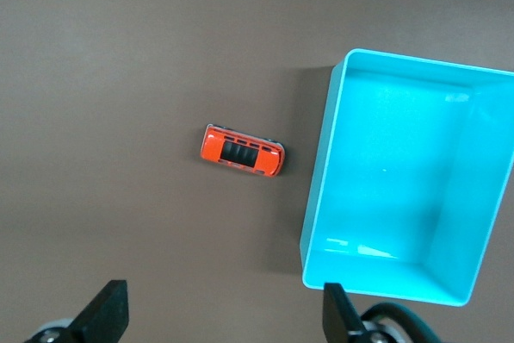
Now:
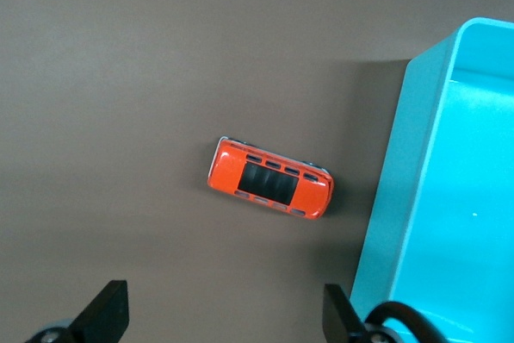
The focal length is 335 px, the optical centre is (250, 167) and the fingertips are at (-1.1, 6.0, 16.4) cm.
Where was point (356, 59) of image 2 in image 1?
[298, 66]
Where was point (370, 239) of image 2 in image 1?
[310, 187]
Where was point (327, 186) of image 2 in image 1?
[278, 154]
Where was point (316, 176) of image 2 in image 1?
[270, 148]
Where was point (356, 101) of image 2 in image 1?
[299, 95]
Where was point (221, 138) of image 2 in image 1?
[208, 125]
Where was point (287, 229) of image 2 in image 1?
[253, 183]
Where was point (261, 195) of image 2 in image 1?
[235, 161]
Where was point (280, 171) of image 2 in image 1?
[246, 146]
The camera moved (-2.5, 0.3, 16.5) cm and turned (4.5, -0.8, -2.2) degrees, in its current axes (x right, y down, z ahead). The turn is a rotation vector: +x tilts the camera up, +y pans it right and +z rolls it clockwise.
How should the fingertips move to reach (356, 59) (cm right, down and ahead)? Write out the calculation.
Match in image 1: (298, 66)
Lens distortion: small
Corrected for the turn = (298, 66) rotated by (-4.5, 0.8, 2.2) degrees = (305, 96)
Shift in x = 305 − 356 = -51 px
Pixels from centre = 305 − 250 = 55 px
Depth = (focal length × move right − pixels from centre × move ahead) / shift = (335 × (-2.5) − 55 × 16.5) / (-51) = (-837.5 − 907.5) / (-51) = -1745 / (-51) = 34.2 cm
Right of the camera ≈ 11.0 cm
Down from the camera ≈ -11.1 cm
From the fingertips = (right, down, depth) − fingertips = (11.0, -11.1, 34.2) − (-1.1, 6.0, 16.4) = (12.1, -17.1, 17.8) cm
Between the fingers? no
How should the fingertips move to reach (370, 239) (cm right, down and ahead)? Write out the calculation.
Match in image 1: (310, 187)
Lens distortion: small
Corrected for the turn = (310, 187) rotated by (-4.5, 0.8, 2.2) degrees = (314, 216)
Shift in x = 314 − 370 = -56 px
Pixels from centre = 314 − 250 = 64 px
Depth = (focal length × move right − pixels from centre × move ahead) / shift = (335 × (-2.5) − 64 × 16.5) / (-56) = (-837.5 − 1056) / (-56) = -1893.5 / (-56) = 33.8 cm
Right of the camera ≈ 12.3 cm
Down from the camera ≈ 7.3 cm
From the fingertips = (right, down, depth) − fingertips = (12.3, 7.3, 33.8) − (-1.1, 6.0, 16.4) = (13.4, 1.3, 17.4) cm
Between the fingers? no
